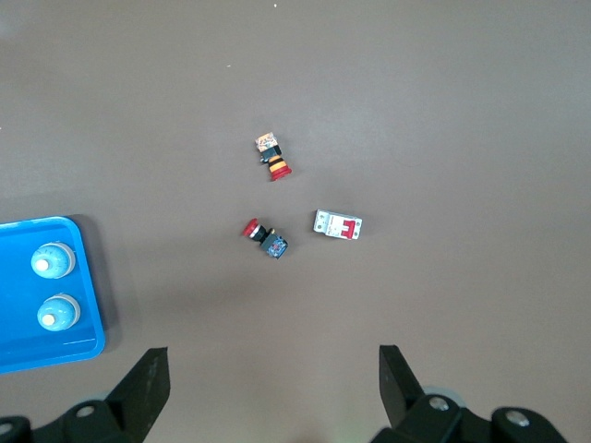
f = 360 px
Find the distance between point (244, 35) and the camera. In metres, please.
From the lens, point (244, 35) is about 0.605 m away.
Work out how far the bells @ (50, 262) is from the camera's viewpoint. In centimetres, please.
In this image, the depth of the bells @ (50, 262) is roughly 59.9 cm.
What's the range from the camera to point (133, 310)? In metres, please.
Relative to the camera, point (133, 310) sits at a depth of 0.665 m.
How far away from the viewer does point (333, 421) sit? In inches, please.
The camera is separated from point (333, 421) by 28.2 in.
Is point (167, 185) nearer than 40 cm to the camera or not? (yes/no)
no
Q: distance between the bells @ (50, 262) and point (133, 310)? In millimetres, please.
The Euclidean distance from the bells @ (50, 262) to point (133, 310) measures 162 mm.
